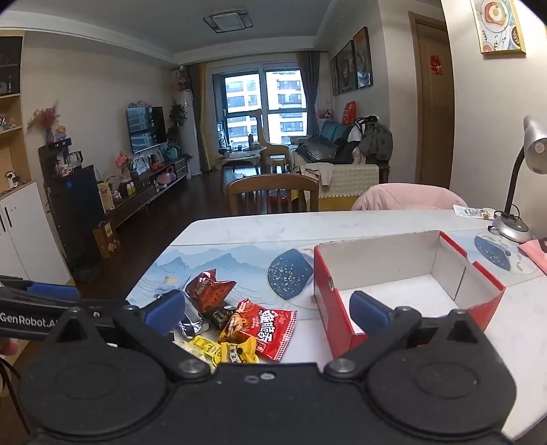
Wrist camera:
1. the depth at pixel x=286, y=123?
roughly 4.79 m
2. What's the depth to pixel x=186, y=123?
roughly 4.37 m
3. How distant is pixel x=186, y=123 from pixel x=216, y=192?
roughly 1.81 m
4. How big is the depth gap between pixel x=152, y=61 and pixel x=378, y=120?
roughly 1.07 m
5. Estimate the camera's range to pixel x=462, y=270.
roughly 0.37 m
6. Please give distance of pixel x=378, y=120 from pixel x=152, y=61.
roughly 3.68 m
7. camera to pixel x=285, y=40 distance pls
roughly 3.51 m
